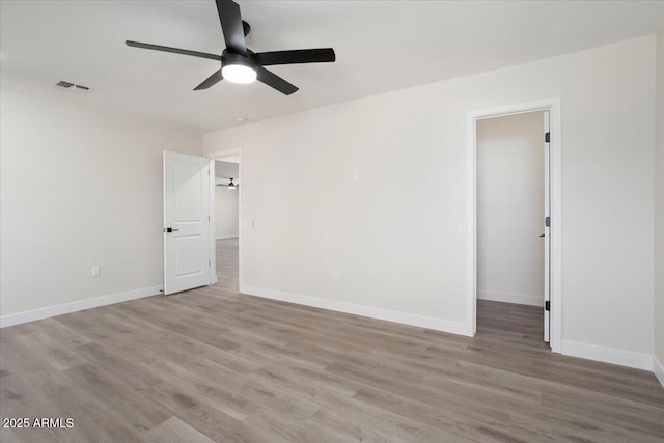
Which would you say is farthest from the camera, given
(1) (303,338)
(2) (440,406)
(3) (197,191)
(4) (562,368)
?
(3) (197,191)

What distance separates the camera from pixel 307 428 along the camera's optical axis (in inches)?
71.8

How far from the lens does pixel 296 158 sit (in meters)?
4.37

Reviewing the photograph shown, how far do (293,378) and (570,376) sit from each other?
6.92 feet

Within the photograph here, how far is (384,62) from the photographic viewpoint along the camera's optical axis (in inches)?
113

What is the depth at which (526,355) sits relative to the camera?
2.74 metres

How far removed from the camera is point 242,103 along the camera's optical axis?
3941mm

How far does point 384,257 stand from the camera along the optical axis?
367 cm

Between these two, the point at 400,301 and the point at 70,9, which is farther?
the point at 400,301

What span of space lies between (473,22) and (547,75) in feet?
3.50

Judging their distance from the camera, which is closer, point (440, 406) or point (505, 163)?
point (440, 406)

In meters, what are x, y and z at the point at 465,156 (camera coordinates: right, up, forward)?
(1.35, 0.66, 3.17)

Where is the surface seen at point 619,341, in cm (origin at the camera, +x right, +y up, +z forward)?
(236, -99, 256)

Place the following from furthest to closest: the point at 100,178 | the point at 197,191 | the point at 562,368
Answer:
1. the point at 197,191
2. the point at 100,178
3. the point at 562,368

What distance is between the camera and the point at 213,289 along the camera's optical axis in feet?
16.8

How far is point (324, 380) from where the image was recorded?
92.4 inches

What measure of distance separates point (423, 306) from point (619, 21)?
112 inches

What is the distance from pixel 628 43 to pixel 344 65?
229 centimetres

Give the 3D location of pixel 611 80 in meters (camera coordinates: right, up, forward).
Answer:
(2.30, 1.16, 2.57)

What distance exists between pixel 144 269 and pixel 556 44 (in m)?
5.57

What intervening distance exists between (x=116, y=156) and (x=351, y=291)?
3.75 meters

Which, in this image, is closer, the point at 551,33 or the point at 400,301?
the point at 551,33

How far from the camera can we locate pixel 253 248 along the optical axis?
4.84 meters
